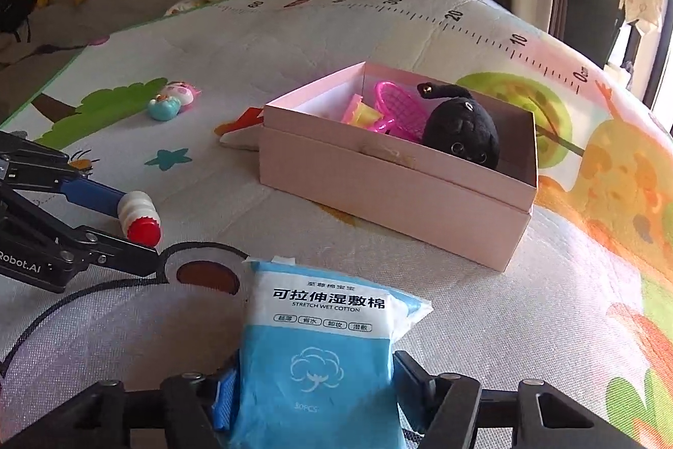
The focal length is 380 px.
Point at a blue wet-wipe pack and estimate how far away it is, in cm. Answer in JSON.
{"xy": [318, 396], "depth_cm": 10.7}
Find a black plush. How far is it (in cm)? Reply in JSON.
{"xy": [460, 128], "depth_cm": 27.4}
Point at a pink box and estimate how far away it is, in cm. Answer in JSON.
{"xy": [471, 210], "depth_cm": 22.4}
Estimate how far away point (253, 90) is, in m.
0.460
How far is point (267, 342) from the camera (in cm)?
11.8
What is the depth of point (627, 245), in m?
0.308
